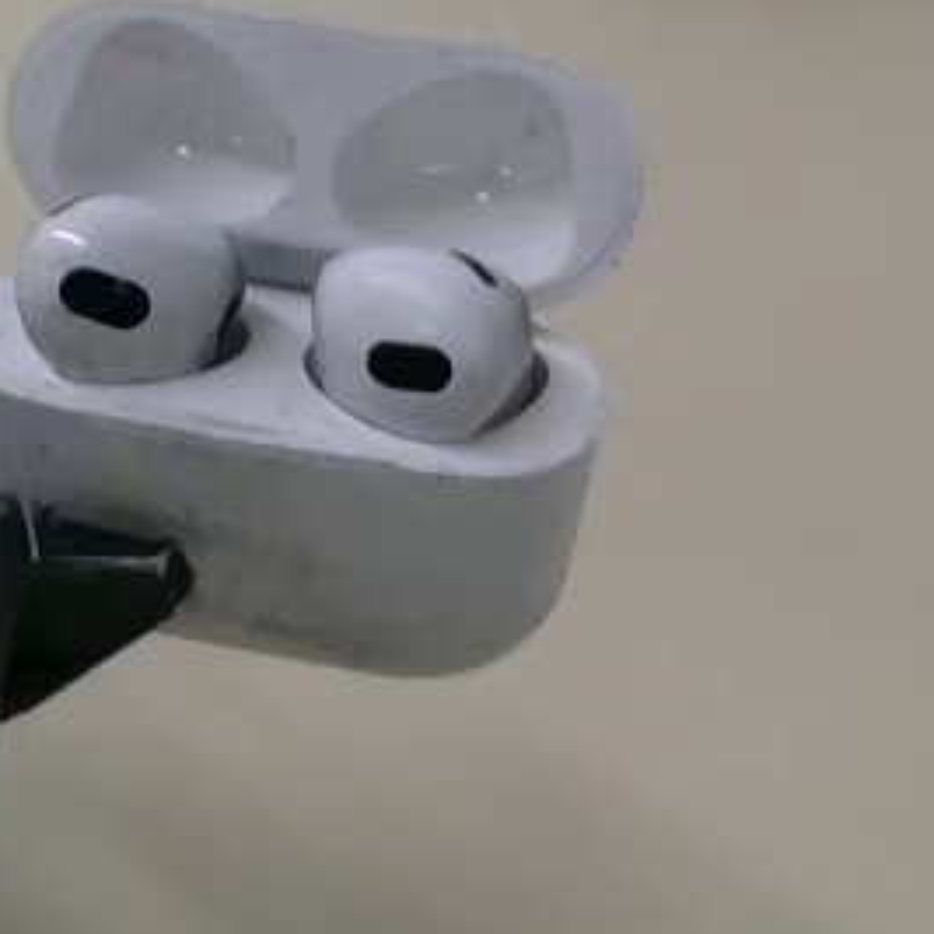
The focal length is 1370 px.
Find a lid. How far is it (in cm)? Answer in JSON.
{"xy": [320, 141], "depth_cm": 11.0}
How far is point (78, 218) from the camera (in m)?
0.107
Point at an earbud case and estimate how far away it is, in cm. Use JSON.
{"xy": [344, 543], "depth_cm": 11.2}
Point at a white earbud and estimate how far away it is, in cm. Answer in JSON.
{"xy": [124, 285], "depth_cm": 10.9}
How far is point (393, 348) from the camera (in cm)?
10.6
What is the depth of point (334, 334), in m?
0.106
